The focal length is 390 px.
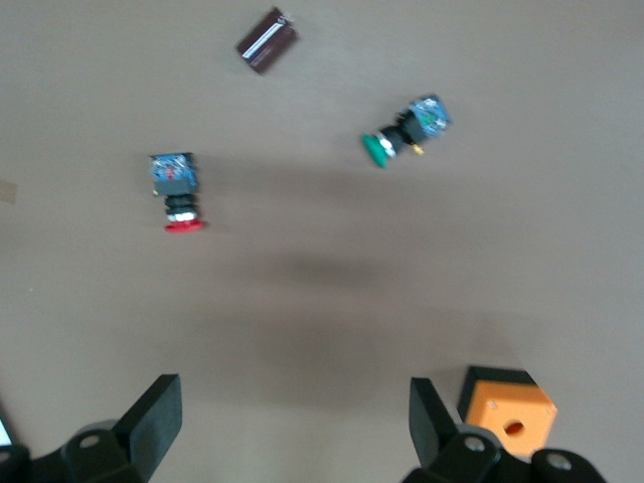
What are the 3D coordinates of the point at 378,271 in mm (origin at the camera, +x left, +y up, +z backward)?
(-61, -32, -438)

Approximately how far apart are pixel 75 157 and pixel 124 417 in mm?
372

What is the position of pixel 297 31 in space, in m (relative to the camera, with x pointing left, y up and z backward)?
(0.025, 0.198, -0.362)

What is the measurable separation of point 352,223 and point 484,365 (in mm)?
247

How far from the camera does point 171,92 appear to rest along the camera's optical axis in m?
0.38

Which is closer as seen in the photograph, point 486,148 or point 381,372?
point 486,148

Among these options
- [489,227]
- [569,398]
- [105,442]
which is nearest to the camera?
[105,442]

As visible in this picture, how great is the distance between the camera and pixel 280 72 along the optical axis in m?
0.37

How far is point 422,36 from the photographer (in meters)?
0.36

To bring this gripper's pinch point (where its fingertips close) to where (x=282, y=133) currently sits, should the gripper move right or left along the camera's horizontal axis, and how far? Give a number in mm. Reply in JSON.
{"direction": "left", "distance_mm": 32}

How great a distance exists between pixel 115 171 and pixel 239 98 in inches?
6.06

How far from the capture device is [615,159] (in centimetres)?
39.8

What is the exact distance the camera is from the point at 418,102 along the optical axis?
363mm

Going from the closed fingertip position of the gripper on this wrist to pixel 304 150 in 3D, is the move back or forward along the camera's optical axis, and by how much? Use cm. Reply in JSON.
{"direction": "forward", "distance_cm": 23.3}

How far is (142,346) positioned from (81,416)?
0.14m

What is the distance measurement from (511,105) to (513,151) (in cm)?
4.6

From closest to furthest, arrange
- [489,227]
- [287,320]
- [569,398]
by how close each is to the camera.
[489,227] → [287,320] → [569,398]

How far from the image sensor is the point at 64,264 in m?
0.44

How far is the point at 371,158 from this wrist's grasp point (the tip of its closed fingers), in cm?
28.3

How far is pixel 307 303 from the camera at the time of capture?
0.45m

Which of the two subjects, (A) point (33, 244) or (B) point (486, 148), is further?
(A) point (33, 244)

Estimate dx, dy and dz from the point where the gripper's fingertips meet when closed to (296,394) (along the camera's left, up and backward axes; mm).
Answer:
(25, -133, -328)

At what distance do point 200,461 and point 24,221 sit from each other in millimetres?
374

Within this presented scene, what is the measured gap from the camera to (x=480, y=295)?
44.7 cm

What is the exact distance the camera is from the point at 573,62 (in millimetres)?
369

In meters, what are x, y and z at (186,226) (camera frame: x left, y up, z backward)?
(0.140, 0.016, -0.395)
